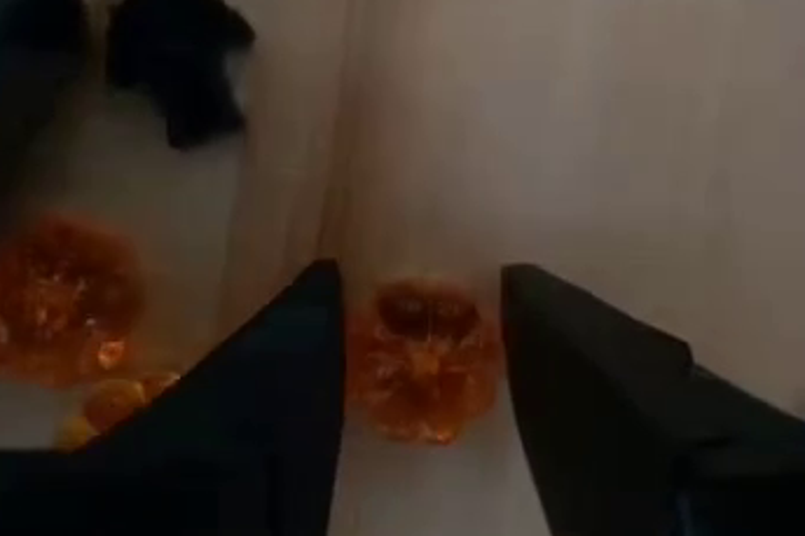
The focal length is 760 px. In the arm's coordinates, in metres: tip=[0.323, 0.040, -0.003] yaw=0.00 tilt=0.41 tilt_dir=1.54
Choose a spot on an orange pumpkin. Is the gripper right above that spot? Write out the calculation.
Orange pumpkin: pixel (422, 363)
Going straight down, the gripper lands at: (441, 301)
Gap right in the image ≈ -0.003 m
Gap up in the image ≈ -0.009 m
Image right, in the arm's axes = (cos(yaw), sin(yaw)) = (cos(0.00), sin(0.00)) = (1.000, 0.000)
Image up, in the arm's axes = (-sin(yaw), cos(yaw)) = (0.000, 1.000)
Move = gap right × image right + gap up × image up = -0.003 × (1.000, 0.000) + (-0.009) × (0.000, 1.000) = (-0.003, -0.009) m
Goal = tip + move = (0.323, 0.040) + (-0.003, -0.009) = (0.320, 0.031) m
Distance to move = √((-0.003)² + (-0.009)²) = 0.009 m
Lined up (within 0.02 m)? 0.009 < 0.02, so yes
